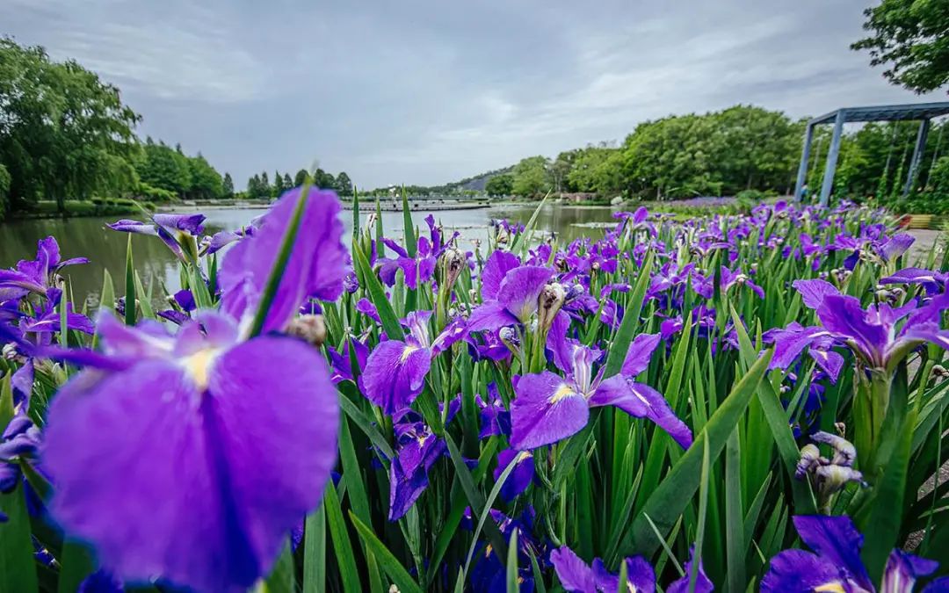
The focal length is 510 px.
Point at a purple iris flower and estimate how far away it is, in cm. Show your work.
Position in the image: (584, 392)
Opposite edges: (510, 407), (661, 394)
Size in the image = √((661 - 510)² + (407 - 394)²) = 152 px
Actual size ≈ 10.5 cm
Depth = focal length · actual size / size in the image = 510 · 10.5 / 152 = 35.2 cm
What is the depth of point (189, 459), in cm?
32.8
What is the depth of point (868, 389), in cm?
35.5
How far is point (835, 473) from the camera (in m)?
0.35
